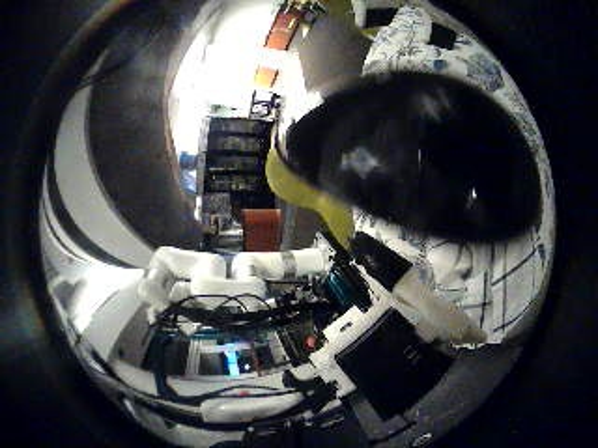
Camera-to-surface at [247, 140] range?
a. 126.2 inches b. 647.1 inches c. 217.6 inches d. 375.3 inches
a
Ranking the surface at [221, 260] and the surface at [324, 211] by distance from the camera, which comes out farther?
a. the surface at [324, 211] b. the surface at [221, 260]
a
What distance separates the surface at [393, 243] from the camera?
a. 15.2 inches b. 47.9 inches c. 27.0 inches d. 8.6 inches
d
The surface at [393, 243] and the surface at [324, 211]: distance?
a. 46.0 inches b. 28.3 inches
b
